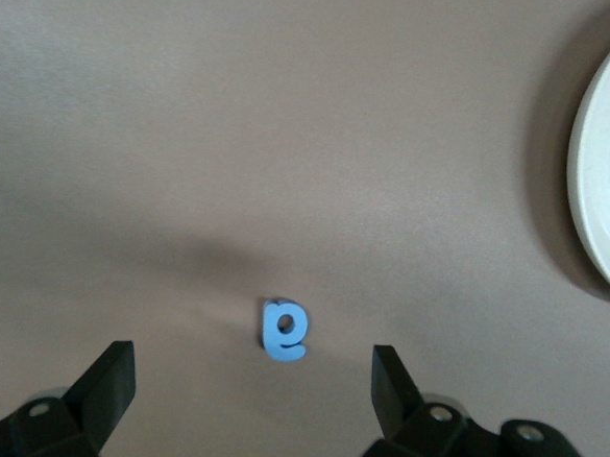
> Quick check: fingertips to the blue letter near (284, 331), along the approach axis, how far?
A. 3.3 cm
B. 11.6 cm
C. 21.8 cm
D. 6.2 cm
D.
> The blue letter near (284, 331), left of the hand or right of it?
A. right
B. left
A.
